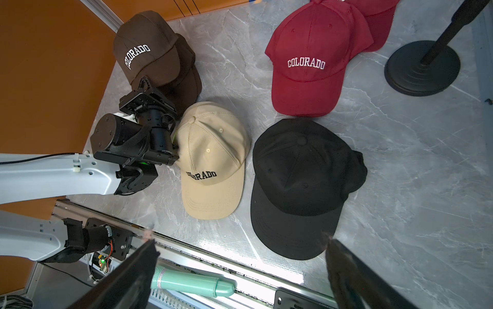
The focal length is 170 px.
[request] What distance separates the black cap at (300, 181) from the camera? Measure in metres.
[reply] around 0.275 m
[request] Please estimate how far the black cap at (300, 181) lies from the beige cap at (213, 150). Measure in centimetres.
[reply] around 18.5 cm
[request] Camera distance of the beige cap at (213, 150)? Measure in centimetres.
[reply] around 36.7 cm
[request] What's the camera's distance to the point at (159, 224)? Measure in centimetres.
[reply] around 47.5 cm
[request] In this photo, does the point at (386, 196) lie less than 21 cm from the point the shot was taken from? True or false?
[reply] false
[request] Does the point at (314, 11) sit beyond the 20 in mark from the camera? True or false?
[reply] false
